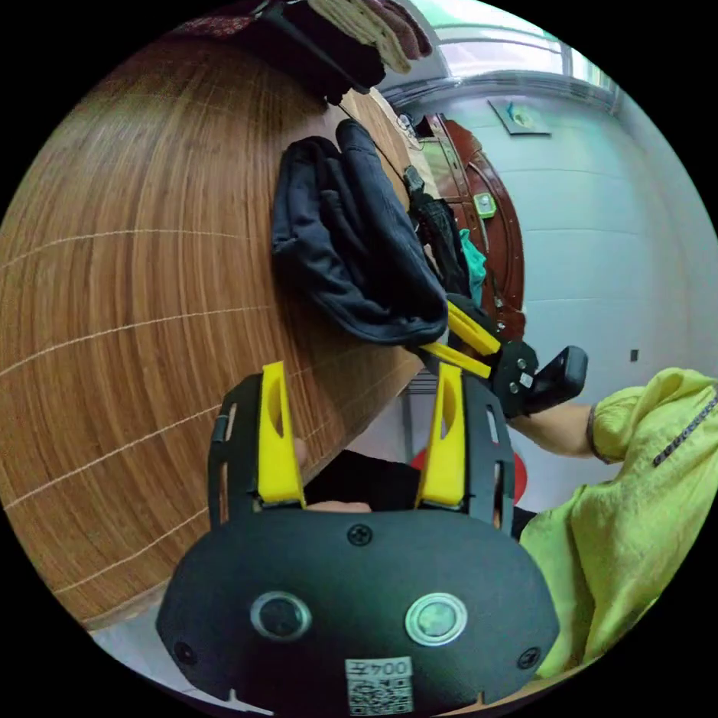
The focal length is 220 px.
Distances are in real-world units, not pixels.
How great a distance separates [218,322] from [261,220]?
13.8cm

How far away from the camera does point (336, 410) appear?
0.319 metres

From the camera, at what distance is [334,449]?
0.307m

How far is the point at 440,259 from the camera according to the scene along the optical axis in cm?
94.7

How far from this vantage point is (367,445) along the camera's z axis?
171.8 centimetres

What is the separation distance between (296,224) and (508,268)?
82.48 inches

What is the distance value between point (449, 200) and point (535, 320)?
1.349 meters

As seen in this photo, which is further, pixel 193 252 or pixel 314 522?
pixel 193 252

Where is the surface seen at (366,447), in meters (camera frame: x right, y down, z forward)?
(0.063, 0.731, 1.700)

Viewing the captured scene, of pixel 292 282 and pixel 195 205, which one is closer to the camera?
pixel 195 205

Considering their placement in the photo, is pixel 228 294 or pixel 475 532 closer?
pixel 475 532

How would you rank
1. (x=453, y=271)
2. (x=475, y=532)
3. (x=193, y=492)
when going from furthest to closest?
(x=453, y=271), (x=193, y=492), (x=475, y=532)

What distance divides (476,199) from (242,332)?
7.528 ft

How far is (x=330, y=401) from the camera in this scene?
1.009ft

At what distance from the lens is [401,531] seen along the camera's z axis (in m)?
0.045

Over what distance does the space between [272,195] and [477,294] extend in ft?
5.492

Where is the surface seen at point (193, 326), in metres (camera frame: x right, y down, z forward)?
(-0.143, -0.030, 0.155)

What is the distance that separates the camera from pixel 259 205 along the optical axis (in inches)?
8.30

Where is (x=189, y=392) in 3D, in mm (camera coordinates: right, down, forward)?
(-143, 27, 148)

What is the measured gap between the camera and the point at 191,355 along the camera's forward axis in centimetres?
15.2

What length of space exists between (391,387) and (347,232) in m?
0.360

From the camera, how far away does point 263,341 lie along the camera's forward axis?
219mm

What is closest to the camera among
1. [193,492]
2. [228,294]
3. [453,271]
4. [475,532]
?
[475,532]
